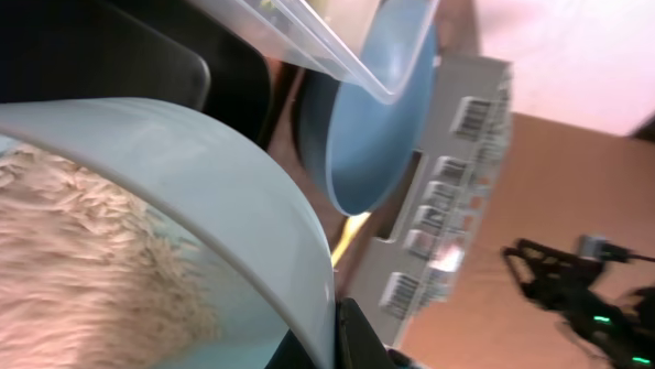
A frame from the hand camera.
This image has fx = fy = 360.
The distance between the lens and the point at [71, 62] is 150 mm.
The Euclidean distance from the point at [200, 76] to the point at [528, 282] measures 550 mm.
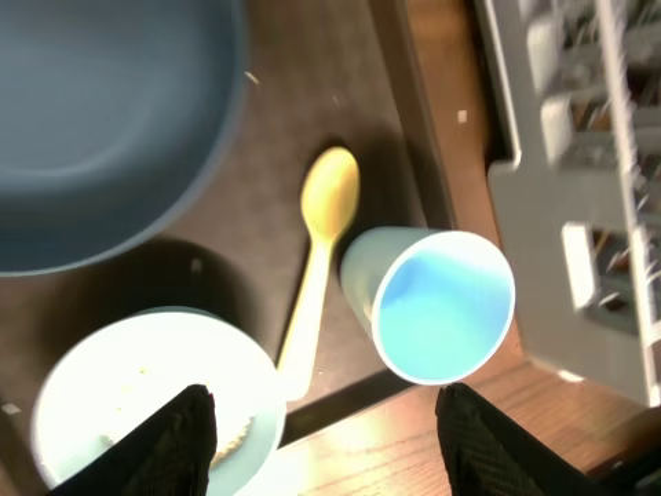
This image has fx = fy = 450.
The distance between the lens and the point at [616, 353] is 260 mm.
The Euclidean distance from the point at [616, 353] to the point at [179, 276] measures 257 mm.
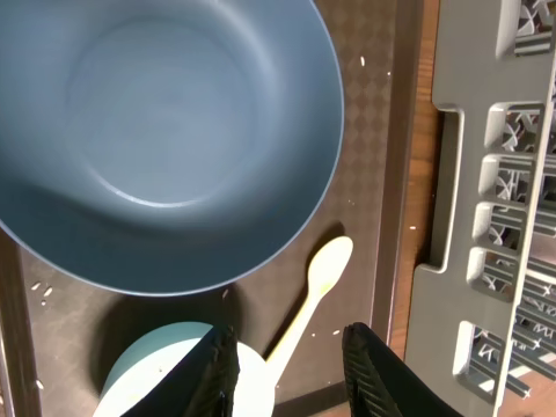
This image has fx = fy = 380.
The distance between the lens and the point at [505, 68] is 280 mm.
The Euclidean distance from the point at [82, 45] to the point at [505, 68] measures 290 mm.
